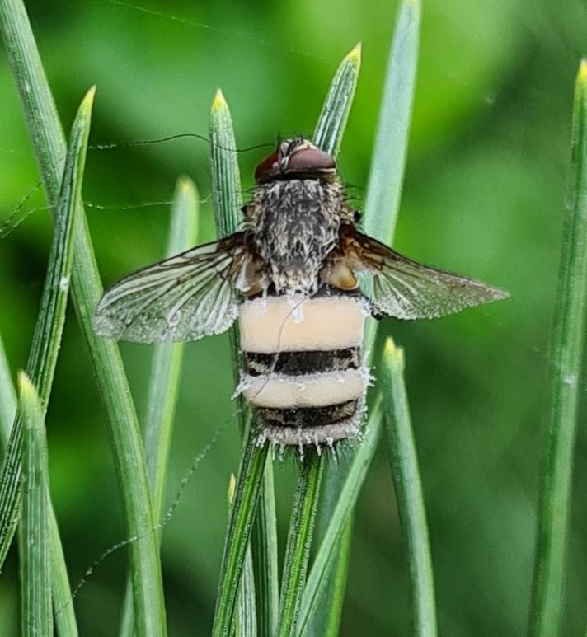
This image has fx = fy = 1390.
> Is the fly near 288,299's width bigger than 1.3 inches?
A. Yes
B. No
B
